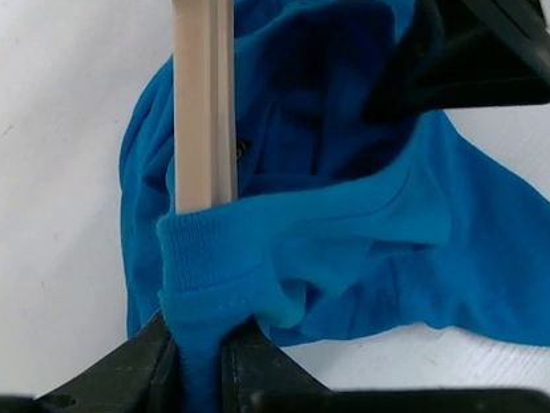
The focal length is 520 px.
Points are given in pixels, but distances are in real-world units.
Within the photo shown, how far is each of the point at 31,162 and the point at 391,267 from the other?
25.3cm

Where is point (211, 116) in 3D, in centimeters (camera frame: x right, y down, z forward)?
(-1.4, -1.9, 11.1)

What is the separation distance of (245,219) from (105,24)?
0.31 metres

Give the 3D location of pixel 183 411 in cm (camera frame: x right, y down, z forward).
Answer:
(-1.8, 4.0, 9.7)

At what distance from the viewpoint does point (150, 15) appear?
1.209ft

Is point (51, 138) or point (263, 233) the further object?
point (51, 138)

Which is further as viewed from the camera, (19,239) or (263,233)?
(19,239)

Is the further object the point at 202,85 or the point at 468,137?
the point at 468,137

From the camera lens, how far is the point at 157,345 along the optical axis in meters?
0.10

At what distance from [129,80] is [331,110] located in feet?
0.54

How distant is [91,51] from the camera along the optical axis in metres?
0.37

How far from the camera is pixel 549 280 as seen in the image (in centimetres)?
29.4

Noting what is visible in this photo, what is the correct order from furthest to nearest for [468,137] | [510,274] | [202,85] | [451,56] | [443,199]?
[468,137] → [510,274] → [443,199] → [451,56] → [202,85]

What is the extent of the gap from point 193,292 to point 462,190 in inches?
9.55

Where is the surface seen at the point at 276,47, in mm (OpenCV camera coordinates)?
(0, -79, 266)

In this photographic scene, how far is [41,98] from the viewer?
0.36 meters

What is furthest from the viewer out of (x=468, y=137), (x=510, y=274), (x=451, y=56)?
(x=468, y=137)

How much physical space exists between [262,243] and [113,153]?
0.26m

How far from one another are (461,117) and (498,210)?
6.5 centimetres

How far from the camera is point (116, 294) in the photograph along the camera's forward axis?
1.088ft

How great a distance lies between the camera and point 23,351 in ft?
1.08

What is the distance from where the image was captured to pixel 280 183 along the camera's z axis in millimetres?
259

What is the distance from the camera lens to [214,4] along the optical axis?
0.11m
